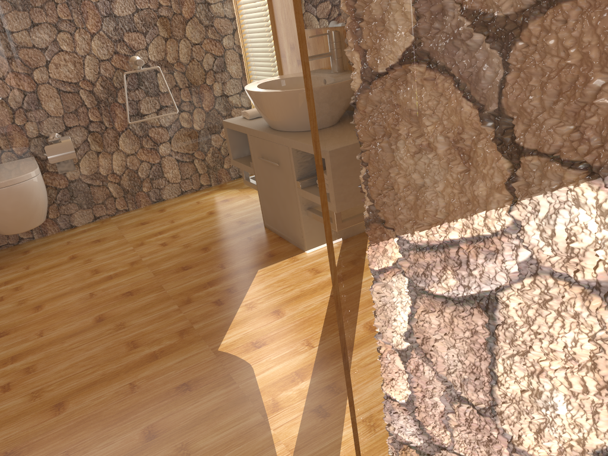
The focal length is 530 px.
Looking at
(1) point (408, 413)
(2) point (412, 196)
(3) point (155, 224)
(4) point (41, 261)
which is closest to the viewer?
(2) point (412, 196)

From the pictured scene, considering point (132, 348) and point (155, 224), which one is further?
point (155, 224)

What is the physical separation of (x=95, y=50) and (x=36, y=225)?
1100mm

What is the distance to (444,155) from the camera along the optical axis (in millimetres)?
425

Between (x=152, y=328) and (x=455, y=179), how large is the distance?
1.92 metres

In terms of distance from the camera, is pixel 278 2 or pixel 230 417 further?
pixel 278 2

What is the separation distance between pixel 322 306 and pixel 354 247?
1.53 metres

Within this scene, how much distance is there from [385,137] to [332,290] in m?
1.76

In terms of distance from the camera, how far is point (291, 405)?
63.3 inches

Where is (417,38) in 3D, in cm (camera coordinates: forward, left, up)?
(41, -9, 15)

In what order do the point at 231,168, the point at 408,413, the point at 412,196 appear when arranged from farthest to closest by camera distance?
the point at 231,168
the point at 408,413
the point at 412,196

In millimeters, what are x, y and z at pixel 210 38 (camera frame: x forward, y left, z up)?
(3487, 619, 1252)

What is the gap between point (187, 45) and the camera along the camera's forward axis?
3425 mm

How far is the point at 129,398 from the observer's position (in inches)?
68.9

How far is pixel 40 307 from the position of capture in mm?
2448

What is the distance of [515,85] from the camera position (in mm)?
347

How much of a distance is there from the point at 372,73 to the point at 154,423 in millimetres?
1463

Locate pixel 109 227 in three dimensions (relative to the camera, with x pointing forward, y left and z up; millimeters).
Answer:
(3318, 1225, 2)

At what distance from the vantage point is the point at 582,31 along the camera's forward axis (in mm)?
297

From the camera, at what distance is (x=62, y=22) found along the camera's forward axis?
9.96 feet

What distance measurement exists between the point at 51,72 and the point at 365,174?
3.09 m

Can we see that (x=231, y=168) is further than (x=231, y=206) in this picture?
Yes

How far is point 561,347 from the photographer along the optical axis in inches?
15.0
